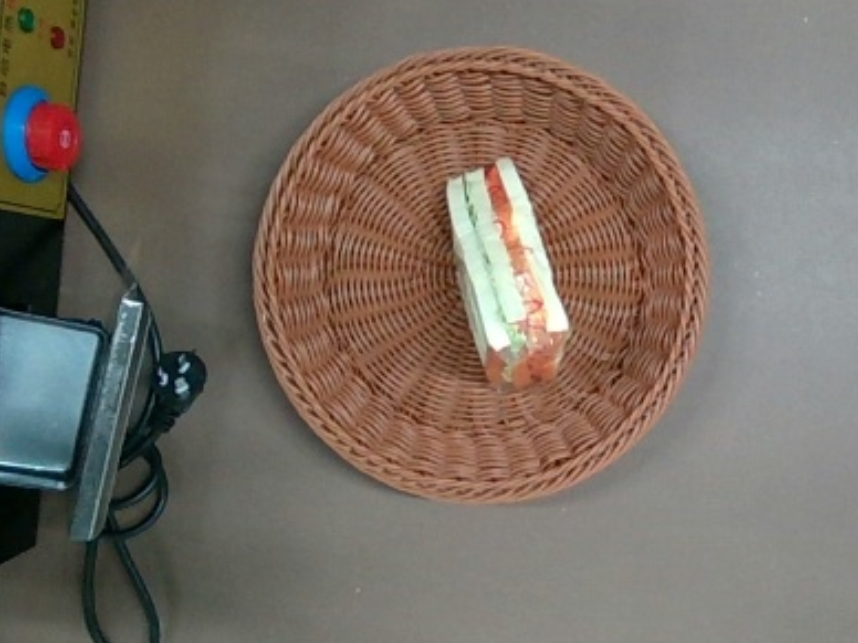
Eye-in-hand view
Input: Would a sleeve tailored to the basket located at (365, 336) be too loose on the sandwich?
Output: yes
Input: If the ratio of the length of the sandwich to the length of the basket located at (365, 336) were reported as greater than 1, would that be an error?
Output: yes
